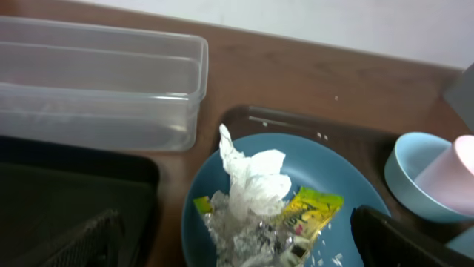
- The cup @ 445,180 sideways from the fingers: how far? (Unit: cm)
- right by 22.6cm
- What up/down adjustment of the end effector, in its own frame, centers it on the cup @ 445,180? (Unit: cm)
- down by 8.7cm
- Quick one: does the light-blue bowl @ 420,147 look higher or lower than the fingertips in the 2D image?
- higher
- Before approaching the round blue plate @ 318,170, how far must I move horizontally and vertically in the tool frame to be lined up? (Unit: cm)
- right by 9.6cm and down by 9.2cm
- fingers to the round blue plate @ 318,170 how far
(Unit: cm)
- 21.4cm
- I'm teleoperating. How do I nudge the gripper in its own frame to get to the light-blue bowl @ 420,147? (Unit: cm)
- right by 25.2cm, down by 8.9cm and forward by 21.8cm
